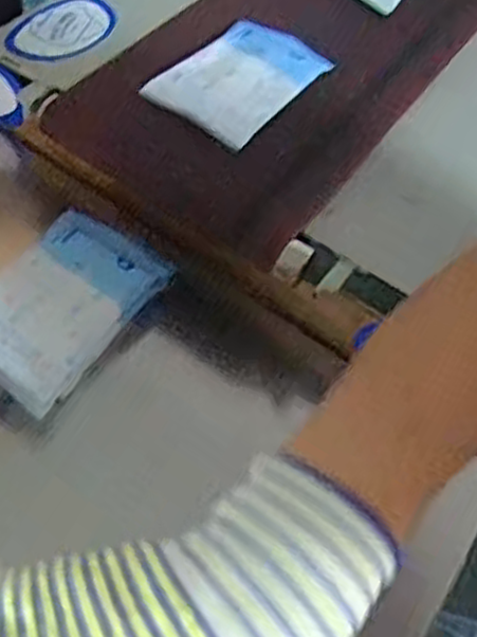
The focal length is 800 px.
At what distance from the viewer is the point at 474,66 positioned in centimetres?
156.5

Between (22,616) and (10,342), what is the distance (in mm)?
247

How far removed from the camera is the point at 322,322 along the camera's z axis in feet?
1.895

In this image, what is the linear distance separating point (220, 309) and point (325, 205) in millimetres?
113

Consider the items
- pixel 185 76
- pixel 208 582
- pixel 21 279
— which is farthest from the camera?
pixel 185 76

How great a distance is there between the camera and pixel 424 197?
552 mm

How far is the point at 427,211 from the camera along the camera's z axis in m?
0.554

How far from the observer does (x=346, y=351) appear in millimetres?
577

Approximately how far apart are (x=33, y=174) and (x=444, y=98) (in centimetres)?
123.9

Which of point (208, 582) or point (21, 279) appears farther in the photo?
point (21, 279)

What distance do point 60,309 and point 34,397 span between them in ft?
0.189

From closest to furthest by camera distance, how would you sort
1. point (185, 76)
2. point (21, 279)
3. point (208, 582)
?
point (208, 582) → point (21, 279) → point (185, 76)

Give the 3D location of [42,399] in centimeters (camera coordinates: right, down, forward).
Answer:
(-11.7, 4.8, 48.2)

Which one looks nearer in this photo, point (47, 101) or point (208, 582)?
point (208, 582)

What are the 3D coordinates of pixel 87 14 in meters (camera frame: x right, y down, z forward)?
(-0.122, -0.247, 0.615)

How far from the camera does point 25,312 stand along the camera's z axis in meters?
0.496

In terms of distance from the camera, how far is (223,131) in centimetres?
55.1

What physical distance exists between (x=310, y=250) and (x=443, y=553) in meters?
0.194

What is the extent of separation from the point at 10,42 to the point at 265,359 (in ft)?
1.020

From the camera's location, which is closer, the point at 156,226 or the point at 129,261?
the point at 129,261

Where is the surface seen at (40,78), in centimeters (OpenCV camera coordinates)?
(-14.7, -17.7, 56.5)

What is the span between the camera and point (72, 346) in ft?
1.627

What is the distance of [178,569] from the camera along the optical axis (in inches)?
10.64
